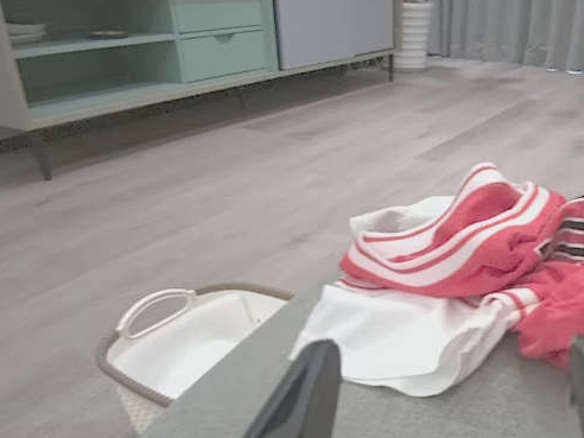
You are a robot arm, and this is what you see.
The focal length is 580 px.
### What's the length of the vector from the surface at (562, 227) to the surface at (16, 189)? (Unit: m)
1.76 metres

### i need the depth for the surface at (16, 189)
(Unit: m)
1.83 metres

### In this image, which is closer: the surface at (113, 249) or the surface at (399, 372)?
the surface at (399, 372)

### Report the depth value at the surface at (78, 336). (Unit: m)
1.08 metres

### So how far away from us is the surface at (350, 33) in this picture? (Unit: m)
2.87 metres

